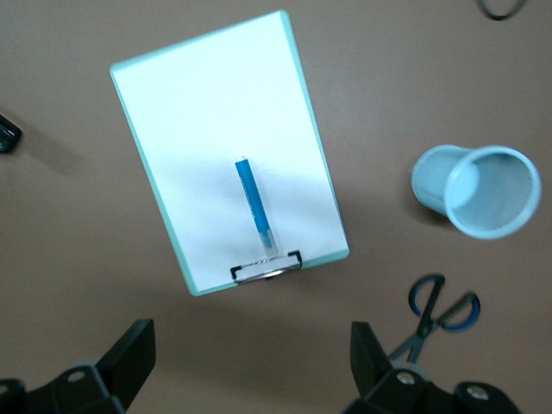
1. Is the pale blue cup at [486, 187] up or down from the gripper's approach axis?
up
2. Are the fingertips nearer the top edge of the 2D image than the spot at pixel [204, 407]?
yes
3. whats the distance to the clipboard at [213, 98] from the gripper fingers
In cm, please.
31.5 cm
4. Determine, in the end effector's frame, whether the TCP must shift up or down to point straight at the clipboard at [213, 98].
up
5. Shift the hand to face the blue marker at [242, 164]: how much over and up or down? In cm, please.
left by 3.0 cm, up by 8.5 cm
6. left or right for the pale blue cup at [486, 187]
right
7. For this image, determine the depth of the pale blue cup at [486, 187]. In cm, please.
38.4 cm
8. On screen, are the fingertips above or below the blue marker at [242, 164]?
below
